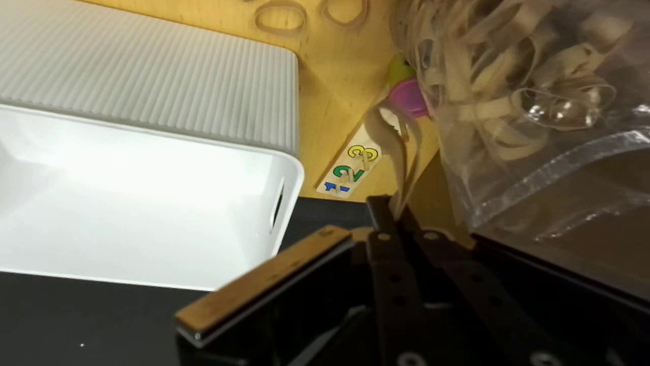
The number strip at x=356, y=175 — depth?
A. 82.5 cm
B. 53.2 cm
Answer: B
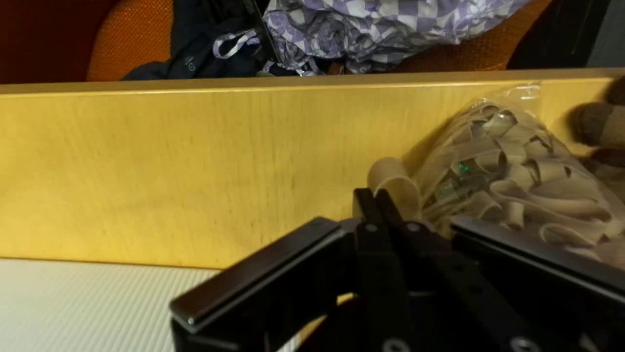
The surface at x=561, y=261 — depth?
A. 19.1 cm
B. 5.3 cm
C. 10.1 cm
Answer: C
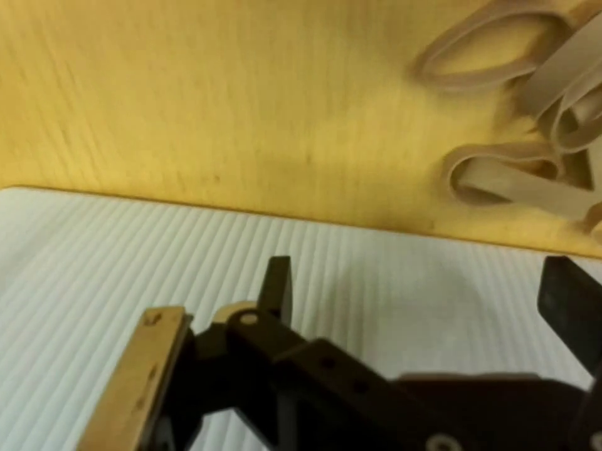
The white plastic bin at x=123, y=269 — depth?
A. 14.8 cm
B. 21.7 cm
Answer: B
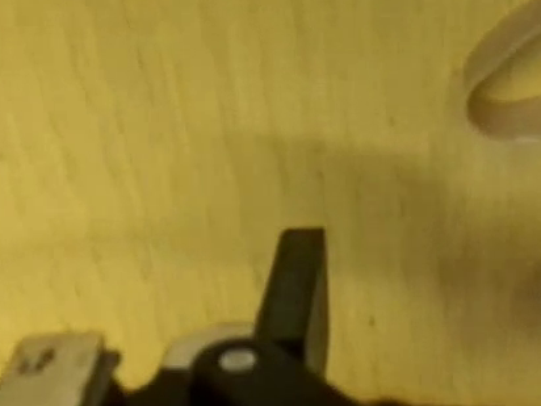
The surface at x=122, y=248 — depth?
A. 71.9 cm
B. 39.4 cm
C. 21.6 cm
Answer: C
